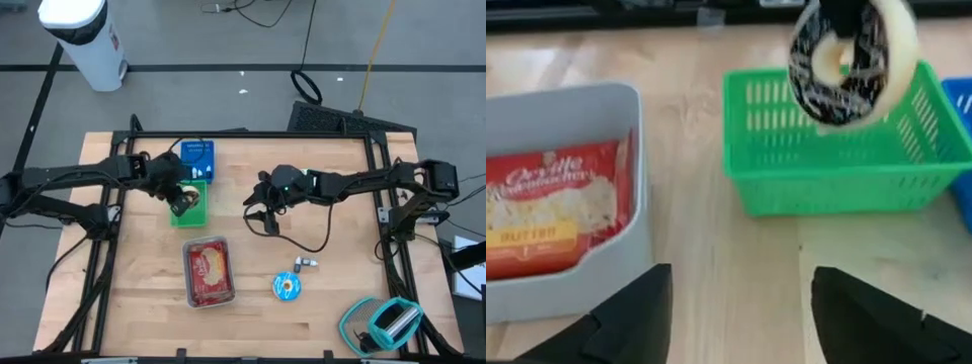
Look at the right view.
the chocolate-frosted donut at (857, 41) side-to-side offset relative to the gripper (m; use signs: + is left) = -0.075
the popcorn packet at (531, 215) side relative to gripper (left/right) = left
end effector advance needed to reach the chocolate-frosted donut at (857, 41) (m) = 0.144
